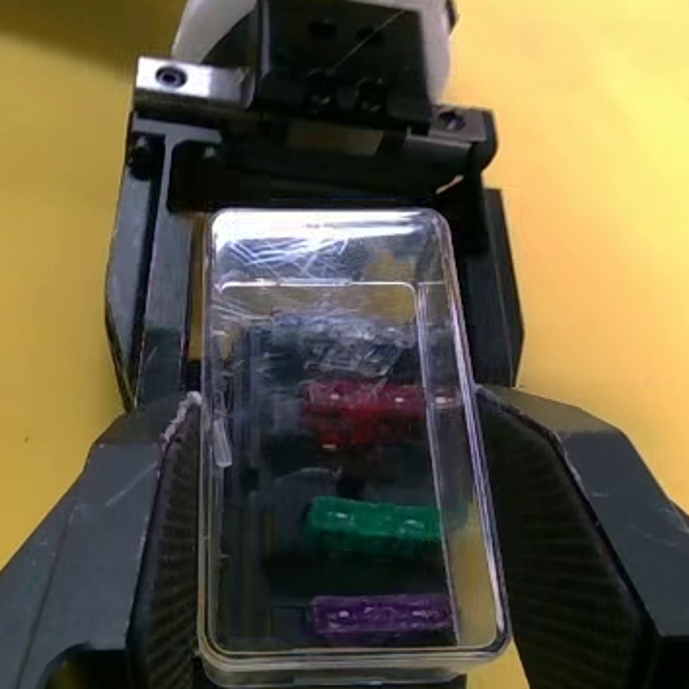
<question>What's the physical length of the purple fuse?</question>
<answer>0.7 in</answer>
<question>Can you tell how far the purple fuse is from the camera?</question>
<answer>3.8 in</answer>
